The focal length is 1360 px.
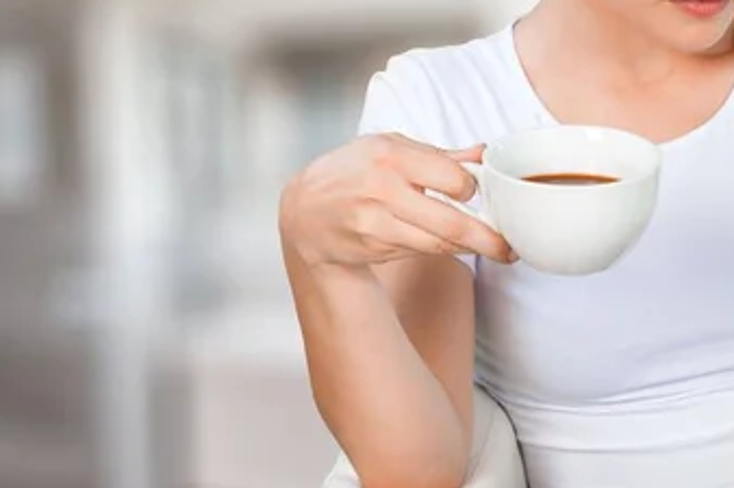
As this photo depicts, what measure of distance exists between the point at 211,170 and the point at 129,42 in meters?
0.33

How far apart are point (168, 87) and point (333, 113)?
1.55 feet

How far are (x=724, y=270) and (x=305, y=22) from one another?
1582 mm

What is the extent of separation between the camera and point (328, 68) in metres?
2.55

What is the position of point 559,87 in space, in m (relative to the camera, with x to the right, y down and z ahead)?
(0.16, -0.13, 1.11)

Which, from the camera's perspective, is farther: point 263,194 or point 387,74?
point 263,194

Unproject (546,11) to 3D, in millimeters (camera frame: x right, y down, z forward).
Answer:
(148, -193, 1136)

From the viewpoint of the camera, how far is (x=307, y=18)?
2.55m

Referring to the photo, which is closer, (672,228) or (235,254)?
(672,228)

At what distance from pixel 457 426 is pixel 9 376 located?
2064 millimetres

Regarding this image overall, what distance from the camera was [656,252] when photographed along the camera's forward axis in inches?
43.1

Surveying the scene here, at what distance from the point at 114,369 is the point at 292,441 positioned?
1.35 feet

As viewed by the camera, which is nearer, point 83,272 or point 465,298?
point 465,298

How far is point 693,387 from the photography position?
42.7 inches

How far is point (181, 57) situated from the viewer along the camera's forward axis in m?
2.75

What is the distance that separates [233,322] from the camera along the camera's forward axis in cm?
274

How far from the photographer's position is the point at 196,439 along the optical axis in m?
2.79

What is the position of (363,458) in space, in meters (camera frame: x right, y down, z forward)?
(0.00, 0.15, 0.98)

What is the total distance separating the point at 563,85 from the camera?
111 centimetres

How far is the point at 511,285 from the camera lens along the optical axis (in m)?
1.07

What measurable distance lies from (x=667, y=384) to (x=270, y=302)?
171 cm
